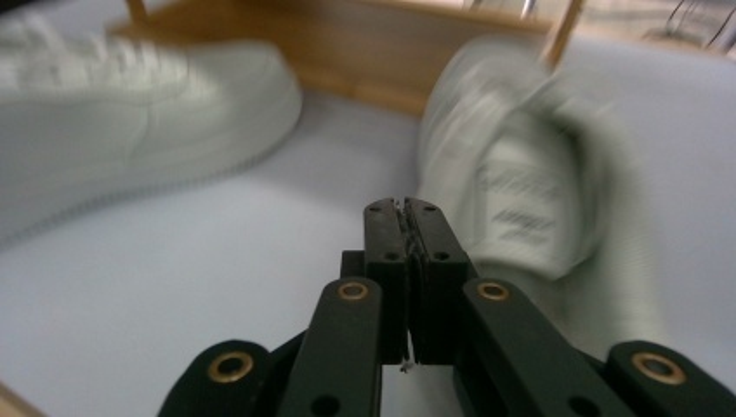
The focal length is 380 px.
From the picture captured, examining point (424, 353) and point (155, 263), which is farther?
point (155, 263)

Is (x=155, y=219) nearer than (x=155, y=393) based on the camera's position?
No

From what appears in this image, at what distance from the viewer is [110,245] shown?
0.233 m

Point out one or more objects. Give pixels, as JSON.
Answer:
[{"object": "white lace-up sneakers", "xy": [521, 174]}]

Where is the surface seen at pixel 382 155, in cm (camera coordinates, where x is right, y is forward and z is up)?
(1.2, 28.4, 3.9)

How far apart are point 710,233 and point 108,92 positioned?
0.376 metres

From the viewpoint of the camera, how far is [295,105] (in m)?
0.289

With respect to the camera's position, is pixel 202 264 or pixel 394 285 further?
pixel 202 264

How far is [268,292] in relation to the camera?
212 millimetres

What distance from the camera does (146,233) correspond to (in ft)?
0.783

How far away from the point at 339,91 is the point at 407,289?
28.2 centimetres

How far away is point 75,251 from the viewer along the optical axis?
23.0 cm

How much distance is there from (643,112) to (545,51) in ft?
0.358

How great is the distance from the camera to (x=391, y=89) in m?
0.324

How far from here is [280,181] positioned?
267 millimetres

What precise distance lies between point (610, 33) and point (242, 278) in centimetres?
44.9

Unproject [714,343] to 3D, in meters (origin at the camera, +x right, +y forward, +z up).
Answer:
(0.179, 0.193, -0.070)

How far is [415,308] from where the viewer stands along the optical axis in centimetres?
8.0
